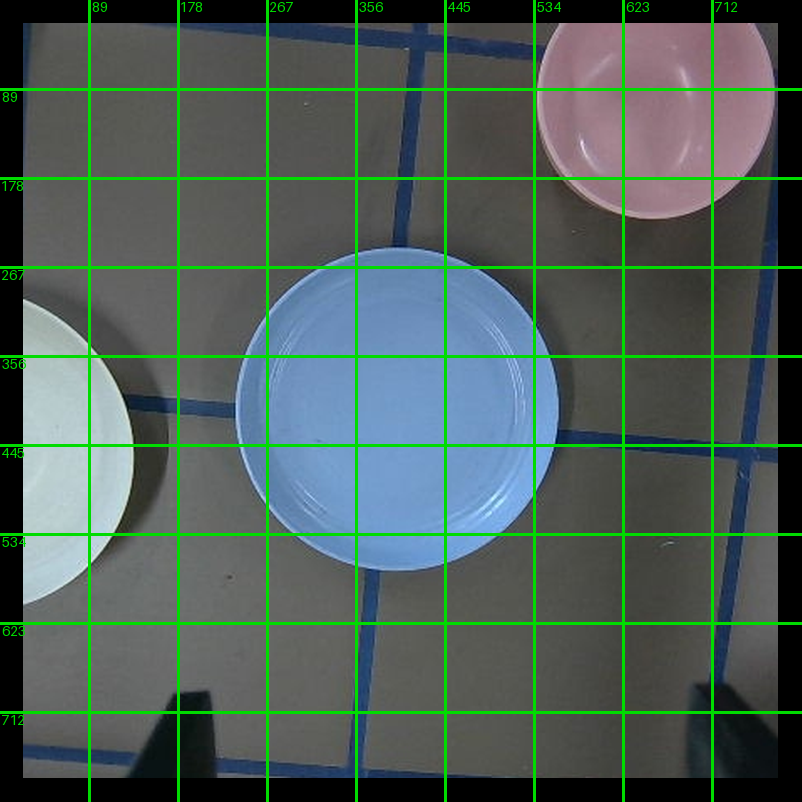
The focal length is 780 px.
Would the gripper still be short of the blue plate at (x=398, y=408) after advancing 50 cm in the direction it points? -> no
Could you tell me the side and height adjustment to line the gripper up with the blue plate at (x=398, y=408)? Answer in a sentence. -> Aiming the tool tip at the blue plate at (x=398, y=408) without moving forward requires 0.6 cm left and 3.0 cm up.
